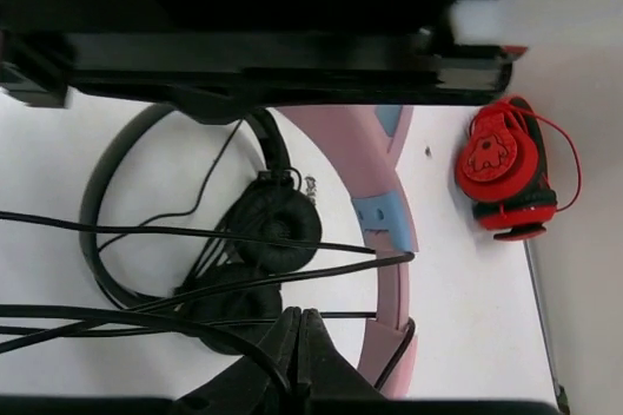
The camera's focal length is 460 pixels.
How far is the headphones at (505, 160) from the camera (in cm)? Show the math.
Actual size ≈ 13.7 cm
Endpoints: (471, 126), (556, 212)
Size in the image = √((556 − 471)² + (212 − 126)²) = 121 px
Distance = focal length × actual size ÷ size in the image = 460 × 13.7 ÷ 121 = 52.1 cm
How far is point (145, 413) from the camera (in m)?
0.033
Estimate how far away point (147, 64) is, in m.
0.082
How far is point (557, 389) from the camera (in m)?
0.776
